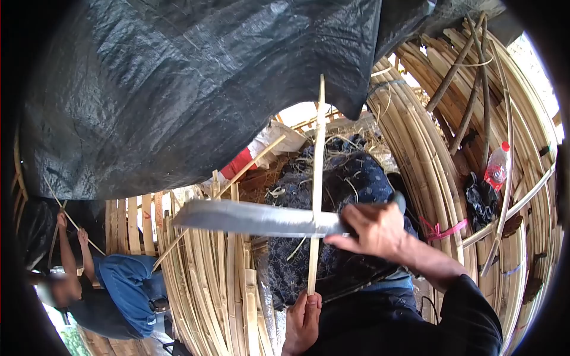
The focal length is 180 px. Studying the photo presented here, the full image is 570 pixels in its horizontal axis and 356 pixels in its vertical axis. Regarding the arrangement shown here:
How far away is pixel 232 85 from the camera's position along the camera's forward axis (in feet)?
1.52

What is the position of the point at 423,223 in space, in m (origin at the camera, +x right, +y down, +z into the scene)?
(0.394, 0.117, 0.422)

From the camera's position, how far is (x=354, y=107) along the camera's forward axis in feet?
2.01

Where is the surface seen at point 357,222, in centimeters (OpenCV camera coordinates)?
(10.1, 5.8, 25.6)

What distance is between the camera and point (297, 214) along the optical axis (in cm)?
25.7

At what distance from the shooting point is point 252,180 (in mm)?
1152

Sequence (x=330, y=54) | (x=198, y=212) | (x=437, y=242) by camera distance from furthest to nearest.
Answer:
(x=330, y=54) > (x=437, y=242) > (x=198, y=212)

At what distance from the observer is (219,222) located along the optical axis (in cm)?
23.1

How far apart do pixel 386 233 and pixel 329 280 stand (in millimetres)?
241

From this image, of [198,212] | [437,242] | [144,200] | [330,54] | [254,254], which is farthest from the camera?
[144,200]

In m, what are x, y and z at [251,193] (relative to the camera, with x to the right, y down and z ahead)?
(-0.249, 0.065, 1.172)

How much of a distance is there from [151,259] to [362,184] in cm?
112.2

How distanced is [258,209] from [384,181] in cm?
39.8

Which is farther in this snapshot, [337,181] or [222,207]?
[337,181]

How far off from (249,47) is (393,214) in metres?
0.51

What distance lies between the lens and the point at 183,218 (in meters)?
0.22

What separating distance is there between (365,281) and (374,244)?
17.9 cm

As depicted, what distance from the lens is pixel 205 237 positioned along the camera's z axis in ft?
2.03

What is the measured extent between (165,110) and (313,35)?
1.635 ft

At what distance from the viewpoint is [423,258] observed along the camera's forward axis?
248 millimetres

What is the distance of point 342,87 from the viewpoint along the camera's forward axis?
1.845 feet

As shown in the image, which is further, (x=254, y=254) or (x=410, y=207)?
(x=254, y=254)
